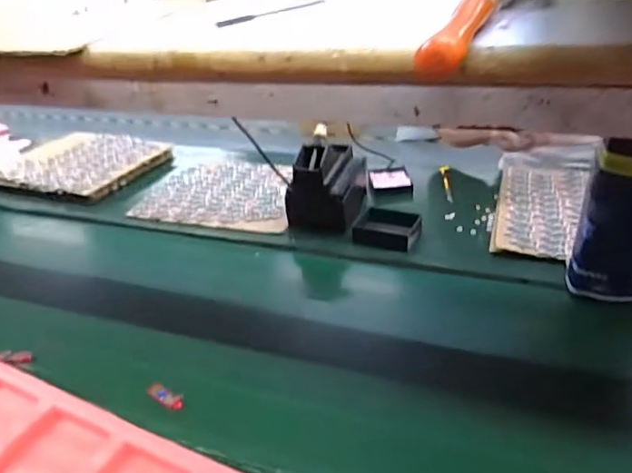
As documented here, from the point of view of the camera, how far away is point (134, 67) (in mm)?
331

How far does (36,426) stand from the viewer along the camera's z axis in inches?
22.53

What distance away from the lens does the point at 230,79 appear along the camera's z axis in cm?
31.2

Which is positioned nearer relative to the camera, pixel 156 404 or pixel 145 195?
pixel 156 404

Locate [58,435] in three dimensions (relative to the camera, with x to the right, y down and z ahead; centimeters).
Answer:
(-28.1, 21.7, 56.3)

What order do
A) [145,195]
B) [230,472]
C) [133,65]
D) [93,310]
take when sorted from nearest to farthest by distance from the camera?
[133,65]
[230,472]
[93,310]
[145,195]

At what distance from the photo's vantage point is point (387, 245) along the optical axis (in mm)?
888

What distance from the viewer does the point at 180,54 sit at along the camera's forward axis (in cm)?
31.6

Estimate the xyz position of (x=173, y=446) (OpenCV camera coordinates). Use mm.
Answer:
(-149, 220, 541)

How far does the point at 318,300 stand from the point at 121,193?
542 millimetres

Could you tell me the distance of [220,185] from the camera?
112.8 cm

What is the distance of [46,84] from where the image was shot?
0.372 meters

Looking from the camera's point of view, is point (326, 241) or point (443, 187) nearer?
point (326, 241)

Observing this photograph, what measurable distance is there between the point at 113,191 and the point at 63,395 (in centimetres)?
65.9

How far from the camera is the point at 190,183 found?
3.773 feet

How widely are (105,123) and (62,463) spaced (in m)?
1.073

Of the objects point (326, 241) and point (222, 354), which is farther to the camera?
point (326, 241)

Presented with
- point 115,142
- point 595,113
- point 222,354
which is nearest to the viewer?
point 595,113

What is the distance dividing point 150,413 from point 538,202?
75.8 cm

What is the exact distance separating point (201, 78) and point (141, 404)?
18.36 inches

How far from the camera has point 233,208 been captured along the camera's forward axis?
40.90 inches

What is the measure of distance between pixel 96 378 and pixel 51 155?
86.5 cm

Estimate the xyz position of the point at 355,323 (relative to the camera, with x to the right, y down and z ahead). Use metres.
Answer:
(0.072, 0.159, 0.941)
